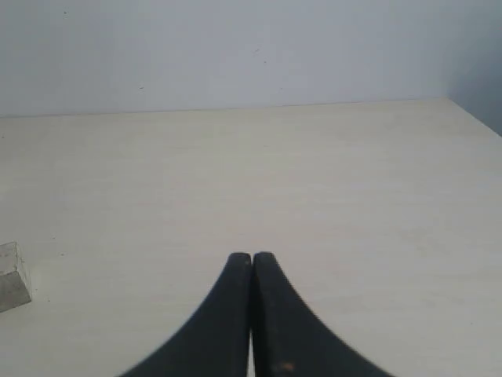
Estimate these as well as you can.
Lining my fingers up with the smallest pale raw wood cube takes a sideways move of 19cm to the left.
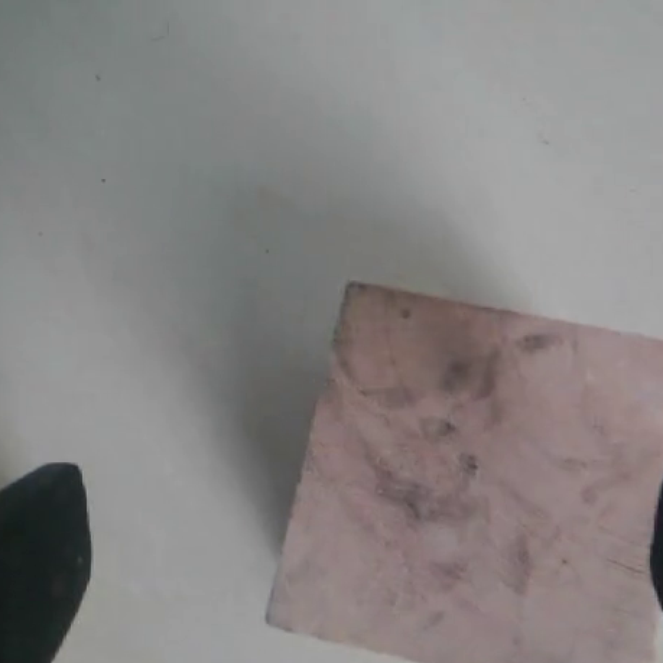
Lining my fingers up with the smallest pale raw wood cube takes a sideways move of 2cm to the right.
